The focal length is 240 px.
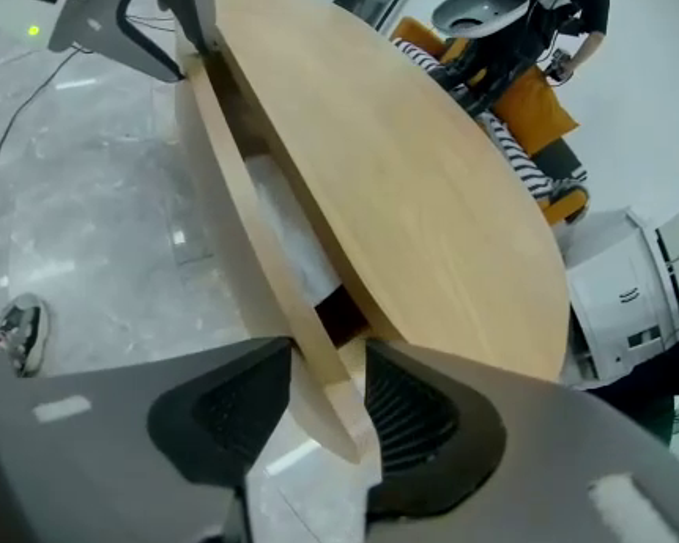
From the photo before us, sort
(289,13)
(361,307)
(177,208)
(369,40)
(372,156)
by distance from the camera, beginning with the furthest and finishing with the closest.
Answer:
(177,208), (369,40), (289,13), (372,156), (361,307)

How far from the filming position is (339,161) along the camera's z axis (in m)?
0.143

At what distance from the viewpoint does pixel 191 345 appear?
1.538ft

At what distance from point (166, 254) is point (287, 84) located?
521 mm

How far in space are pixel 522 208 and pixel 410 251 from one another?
0.326m

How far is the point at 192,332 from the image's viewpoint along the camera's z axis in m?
0.480

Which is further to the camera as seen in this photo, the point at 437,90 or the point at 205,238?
the point at 205,238

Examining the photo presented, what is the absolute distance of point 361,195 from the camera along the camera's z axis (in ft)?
0.458

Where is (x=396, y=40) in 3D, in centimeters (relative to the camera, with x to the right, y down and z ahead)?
(45.2, -168.4, 123.2)

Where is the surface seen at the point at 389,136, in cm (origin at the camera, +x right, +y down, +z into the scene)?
(4.8, -12.2, 19.2)

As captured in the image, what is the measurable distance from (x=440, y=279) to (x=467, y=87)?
1.734 metres

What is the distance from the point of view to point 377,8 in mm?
1527

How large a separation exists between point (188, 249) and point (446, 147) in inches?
23.29

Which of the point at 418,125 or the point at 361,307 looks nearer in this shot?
the point at 361,307

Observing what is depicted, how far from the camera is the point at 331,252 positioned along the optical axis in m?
0.123

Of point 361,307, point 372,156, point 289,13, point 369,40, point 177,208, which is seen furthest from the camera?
point 177,208

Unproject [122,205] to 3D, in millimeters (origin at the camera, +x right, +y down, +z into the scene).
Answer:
(-539, -139, 445)

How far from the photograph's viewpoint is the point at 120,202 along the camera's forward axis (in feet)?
1.455

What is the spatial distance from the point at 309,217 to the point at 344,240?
25 mm

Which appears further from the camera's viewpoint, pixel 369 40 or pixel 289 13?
pixel 369 40

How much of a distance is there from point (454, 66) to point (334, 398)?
1774 millimetres

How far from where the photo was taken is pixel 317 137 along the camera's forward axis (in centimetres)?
14.1

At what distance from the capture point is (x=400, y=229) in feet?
0.480
